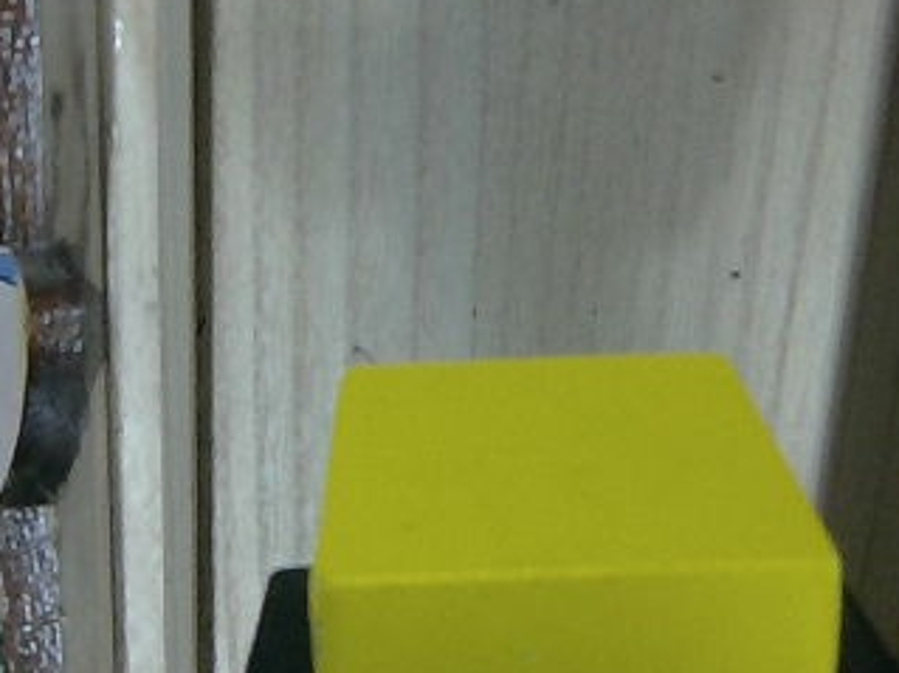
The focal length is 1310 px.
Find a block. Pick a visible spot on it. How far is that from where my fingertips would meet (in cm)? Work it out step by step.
Where the fingertips would meet: at (554, 639), depth ≈ 16.0 cm
Block: at (573, 604), depth ≈ 12.1 cm
Ahead = object depth - fingertip depth = 12.1 - 16.0 = -3.9 cm
Right of the fingertips ≈ -0.1 cm
Down from the fingertips ≈ -1.7 cm
Total distance = √(ahead² + right² + down²) = √((-3.9)² + (-0.1)² + (-1.7)²) = 4.3 cm
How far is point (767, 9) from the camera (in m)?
0.250
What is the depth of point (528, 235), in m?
0.259
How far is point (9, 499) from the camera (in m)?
0.193
